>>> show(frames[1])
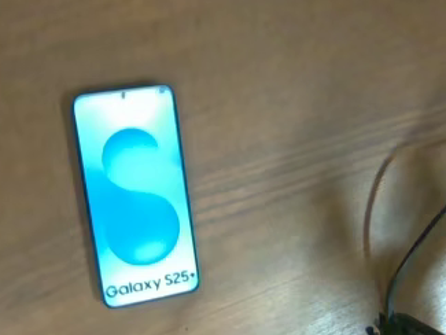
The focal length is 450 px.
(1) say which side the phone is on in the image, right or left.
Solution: Left
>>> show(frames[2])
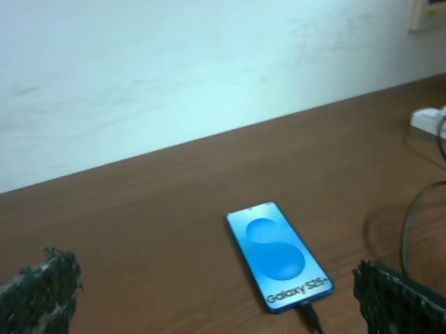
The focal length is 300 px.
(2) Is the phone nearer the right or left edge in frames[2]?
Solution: Right
